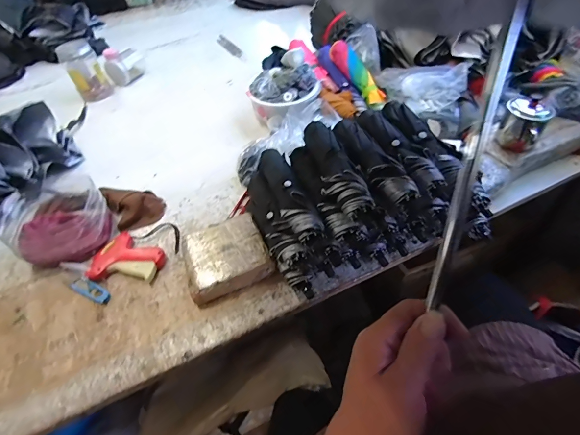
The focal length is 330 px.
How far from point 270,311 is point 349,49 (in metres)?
0.707

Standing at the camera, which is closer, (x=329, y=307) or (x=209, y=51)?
(x=329, y=307)

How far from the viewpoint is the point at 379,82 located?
0.859 meters

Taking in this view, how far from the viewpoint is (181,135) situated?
0.930 metres

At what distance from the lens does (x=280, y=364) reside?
0.822 meters

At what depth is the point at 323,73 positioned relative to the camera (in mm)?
947

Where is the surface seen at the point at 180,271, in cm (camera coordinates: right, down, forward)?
(-20.0, 9.7, 61.9)

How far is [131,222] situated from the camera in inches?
27.39

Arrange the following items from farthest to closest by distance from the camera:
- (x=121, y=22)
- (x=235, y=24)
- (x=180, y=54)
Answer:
(x=121, y=22) → (x=235, y=24) → (x=180, y=54)

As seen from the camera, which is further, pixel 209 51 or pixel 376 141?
pixel 209 51

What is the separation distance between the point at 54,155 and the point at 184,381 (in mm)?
635

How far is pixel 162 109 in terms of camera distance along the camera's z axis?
103.7cm

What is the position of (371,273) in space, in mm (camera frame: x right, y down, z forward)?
(142, 97, 583)

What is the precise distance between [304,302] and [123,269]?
1.079 ft

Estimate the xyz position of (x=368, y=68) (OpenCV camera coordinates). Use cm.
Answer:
(21.4, -40.5, 88.2)

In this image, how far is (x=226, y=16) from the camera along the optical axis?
143.9cm

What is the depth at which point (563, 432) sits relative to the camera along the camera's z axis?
25.0 centimetres

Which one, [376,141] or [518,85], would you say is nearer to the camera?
[376,141]

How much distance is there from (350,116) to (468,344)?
0.541 meters

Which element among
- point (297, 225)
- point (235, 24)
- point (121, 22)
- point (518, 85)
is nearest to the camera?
point (297, 225)

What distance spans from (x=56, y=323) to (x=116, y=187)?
317 millimetres

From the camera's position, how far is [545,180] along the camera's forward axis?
72.1cm

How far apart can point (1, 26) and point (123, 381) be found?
1450 mm
